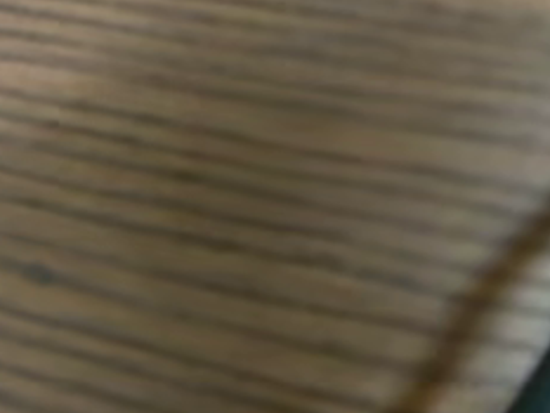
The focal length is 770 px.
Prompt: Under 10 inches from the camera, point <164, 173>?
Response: yes

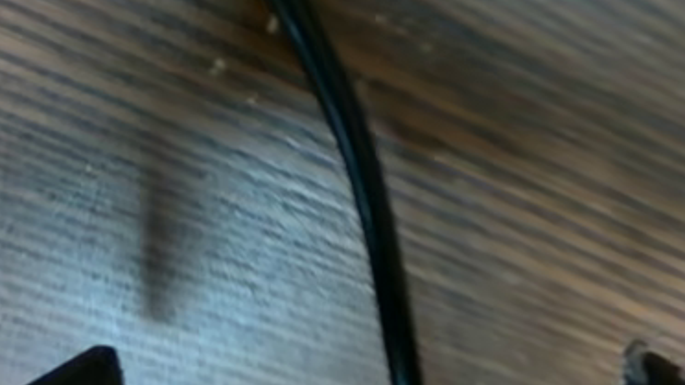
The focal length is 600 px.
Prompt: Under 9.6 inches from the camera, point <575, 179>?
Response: yes

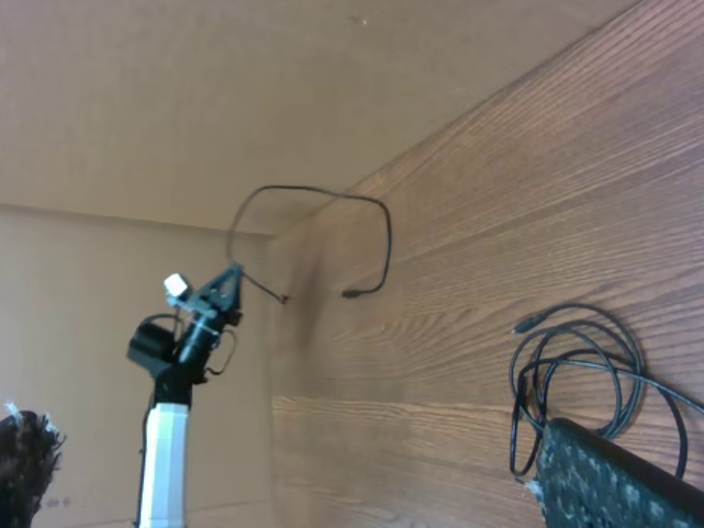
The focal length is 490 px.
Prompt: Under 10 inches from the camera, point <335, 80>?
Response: no

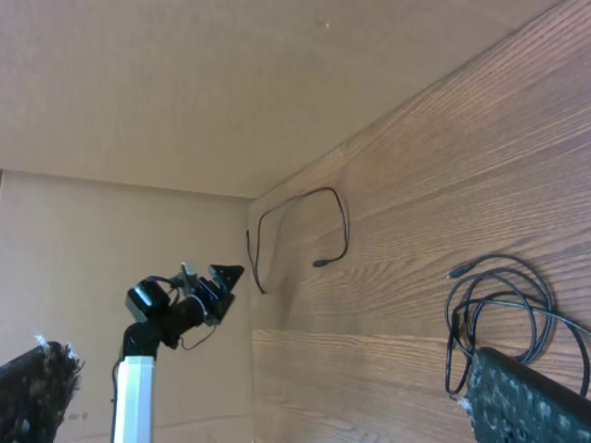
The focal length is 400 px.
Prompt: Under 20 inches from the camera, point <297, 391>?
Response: no

